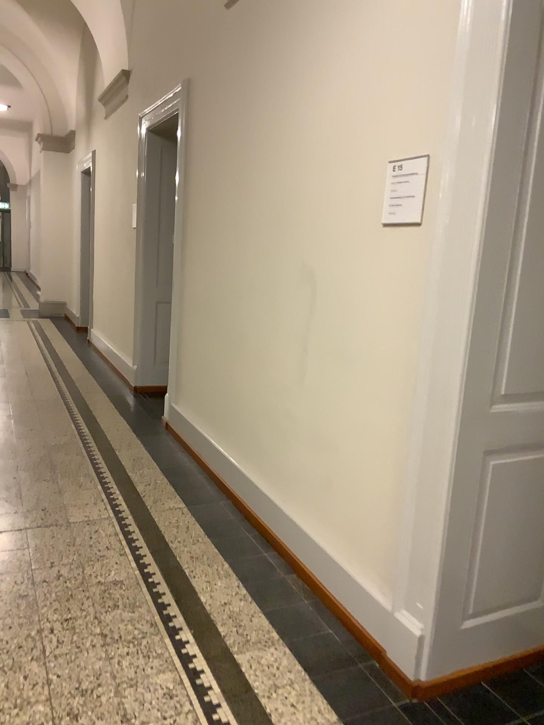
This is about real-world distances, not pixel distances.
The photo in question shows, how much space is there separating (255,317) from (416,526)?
5.07 feet

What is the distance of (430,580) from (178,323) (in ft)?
9.45

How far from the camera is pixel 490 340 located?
1802 mm

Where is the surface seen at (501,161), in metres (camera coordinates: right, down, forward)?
(0.65, -0.54, 1.69)

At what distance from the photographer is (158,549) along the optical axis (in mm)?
2793

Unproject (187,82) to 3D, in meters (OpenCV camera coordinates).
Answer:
(-0.61, -1.97, 4.35)

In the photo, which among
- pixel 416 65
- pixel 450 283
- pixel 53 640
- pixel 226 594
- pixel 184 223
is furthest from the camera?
pixel 184 223

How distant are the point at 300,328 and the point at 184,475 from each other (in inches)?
58.0

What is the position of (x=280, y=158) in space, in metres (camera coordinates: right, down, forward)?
(0.05, -0.94, 2.88)

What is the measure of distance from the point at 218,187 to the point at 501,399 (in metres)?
2.42

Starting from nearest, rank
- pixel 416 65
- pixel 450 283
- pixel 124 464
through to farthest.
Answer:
pixel 450 283 < pixel 416 65 < pixel 124 464

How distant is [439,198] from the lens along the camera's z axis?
183 centimetres

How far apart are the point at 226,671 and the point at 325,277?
1.52 m

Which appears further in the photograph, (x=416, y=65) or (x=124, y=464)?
(x=124, y=464)

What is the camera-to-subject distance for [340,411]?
2422 mm

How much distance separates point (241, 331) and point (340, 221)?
112cm

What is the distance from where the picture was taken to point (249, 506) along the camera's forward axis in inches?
126

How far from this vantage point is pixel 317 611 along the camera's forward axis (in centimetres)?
238

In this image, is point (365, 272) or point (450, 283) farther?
point (365, 272)

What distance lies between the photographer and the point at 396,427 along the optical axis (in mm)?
2115

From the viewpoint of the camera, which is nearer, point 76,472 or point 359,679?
point 359,679

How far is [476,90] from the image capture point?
170 centimetres

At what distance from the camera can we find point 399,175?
2.06 m
